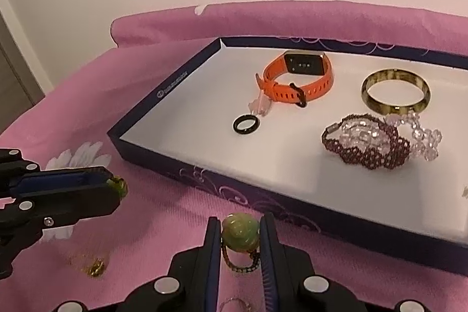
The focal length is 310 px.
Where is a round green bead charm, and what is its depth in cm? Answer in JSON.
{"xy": [240, 227], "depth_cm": 12.2}
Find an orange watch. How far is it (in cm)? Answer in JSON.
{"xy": [308, 63], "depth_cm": 29.3}
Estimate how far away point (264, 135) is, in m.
0.256
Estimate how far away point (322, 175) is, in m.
0.210
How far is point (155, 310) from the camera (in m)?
0.068
